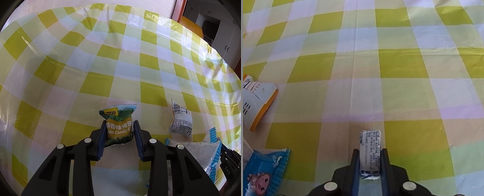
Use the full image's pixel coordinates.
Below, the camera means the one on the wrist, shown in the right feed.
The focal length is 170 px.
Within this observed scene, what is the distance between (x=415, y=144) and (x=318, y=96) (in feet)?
0.350

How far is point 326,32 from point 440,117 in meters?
0.209

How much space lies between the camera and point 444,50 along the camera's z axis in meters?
0.204

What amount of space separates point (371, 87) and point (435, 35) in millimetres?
141

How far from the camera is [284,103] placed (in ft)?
0.550

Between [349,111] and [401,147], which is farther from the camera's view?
[349,111]

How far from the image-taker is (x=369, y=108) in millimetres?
156

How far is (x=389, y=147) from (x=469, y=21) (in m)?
0.257

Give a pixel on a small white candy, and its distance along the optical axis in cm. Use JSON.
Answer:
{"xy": [370, 152], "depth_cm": 10.9}

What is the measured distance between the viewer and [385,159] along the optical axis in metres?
0.100

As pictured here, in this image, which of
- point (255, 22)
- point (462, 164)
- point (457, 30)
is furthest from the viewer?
point (255, 22)

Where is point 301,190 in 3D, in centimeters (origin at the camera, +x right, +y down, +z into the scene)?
(-5.0, 7.1, 10.9)

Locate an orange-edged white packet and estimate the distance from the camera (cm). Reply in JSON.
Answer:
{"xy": [250, 101], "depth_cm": 14.5}

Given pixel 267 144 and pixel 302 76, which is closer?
pixel 267 144

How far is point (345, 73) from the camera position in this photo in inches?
7.51

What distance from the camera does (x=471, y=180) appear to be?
0.340 ft

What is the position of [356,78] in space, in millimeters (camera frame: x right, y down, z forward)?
(-7, -22, 184)

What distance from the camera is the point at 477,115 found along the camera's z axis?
143mm

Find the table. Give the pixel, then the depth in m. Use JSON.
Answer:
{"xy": [426, 44], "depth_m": 0.214}

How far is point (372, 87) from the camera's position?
0.173 m
